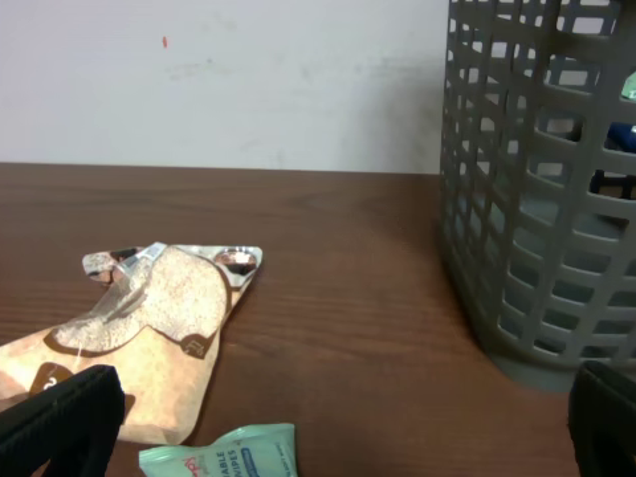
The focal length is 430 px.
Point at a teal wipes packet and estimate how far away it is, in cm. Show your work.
Position in the image: (252, 452)
Edge pixels: (143, 450), (293, 450)
Apparent span = 293 - 143 = 150 px
True span ≈ 8.2 cm
Depth = focal length × true span / apparent span = 430 × 8.2 / 150 = 23.5 cm
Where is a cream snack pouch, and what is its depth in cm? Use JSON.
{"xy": [146, 331], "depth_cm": 31.0}
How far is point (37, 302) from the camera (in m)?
0.37
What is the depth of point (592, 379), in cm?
7.9
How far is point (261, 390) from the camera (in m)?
0.30
